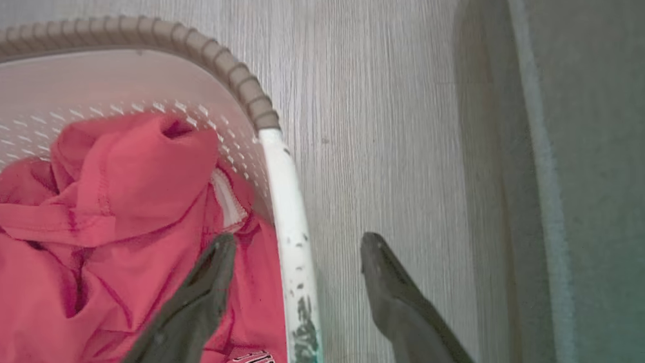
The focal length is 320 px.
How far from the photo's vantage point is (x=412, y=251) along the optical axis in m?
0.273

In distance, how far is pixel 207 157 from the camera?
19.7cm

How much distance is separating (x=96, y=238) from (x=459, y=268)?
0.270 meters

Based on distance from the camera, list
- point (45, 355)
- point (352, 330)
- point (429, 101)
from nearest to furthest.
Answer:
point (45, 355) → point (352, 330) → point (429, 101)

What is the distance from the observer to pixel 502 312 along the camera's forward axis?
10.46 inches

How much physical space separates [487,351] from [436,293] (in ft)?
0.188

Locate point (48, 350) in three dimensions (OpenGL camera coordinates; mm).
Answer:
(-173, -107, -181)

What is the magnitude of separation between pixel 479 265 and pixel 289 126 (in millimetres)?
201

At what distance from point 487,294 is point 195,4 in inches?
15.03

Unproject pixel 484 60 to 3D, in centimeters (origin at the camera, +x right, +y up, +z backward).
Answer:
(14.9, 11.2, -31.1)

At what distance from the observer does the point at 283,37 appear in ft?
1.027

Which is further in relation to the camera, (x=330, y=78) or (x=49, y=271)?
(x=330, y=78)

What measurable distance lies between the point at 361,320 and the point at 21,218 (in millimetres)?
255

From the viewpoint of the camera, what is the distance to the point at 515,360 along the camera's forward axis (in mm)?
258

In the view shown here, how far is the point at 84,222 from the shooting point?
183 millimetres

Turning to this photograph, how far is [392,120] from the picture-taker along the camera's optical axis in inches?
11.73

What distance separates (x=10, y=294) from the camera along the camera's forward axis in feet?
0.601

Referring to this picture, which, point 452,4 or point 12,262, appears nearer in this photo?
point 12,262

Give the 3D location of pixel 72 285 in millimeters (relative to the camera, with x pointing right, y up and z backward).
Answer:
(-169, -70, -199)

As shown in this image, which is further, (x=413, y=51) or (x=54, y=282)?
(x=413, y=51)

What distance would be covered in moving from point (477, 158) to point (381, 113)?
9.2 cm

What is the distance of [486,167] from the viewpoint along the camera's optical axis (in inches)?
11.44

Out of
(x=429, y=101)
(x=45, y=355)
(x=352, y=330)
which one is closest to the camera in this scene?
(x=45, y=355)
